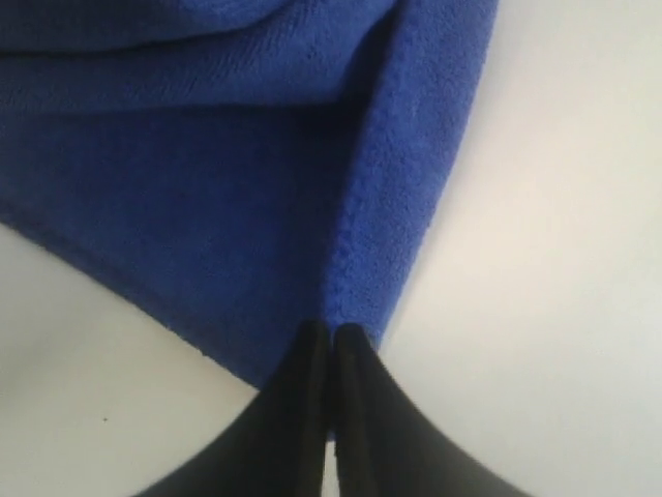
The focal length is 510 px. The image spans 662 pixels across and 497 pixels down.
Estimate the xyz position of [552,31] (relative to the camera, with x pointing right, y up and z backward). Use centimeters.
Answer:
(7.2, 6.3, -16.6)

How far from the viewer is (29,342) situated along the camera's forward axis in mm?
145

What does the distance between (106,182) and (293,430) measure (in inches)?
4.17

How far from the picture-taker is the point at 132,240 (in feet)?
0.478

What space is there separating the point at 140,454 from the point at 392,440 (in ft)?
0.314

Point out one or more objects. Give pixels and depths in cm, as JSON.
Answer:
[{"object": "blue towel", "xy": [208, 176], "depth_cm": 15.1}]

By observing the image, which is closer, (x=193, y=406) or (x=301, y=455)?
(x=301, y=455)

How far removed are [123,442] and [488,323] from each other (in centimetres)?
10.7

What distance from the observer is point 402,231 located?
5.44 inches

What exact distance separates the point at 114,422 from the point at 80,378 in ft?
0.051

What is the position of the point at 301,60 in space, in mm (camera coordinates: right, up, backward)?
(-7, 40, -125)

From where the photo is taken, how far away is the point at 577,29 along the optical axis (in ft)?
0.544

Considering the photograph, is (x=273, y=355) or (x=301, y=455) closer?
(x=301, y=455)

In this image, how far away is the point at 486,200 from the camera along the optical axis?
0.154 metres

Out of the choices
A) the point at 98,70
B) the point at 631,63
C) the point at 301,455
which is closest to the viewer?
the point at 301,455

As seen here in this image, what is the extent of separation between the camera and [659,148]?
6.24 inches

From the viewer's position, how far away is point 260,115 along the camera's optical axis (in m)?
0.154

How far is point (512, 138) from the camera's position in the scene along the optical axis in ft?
0.520
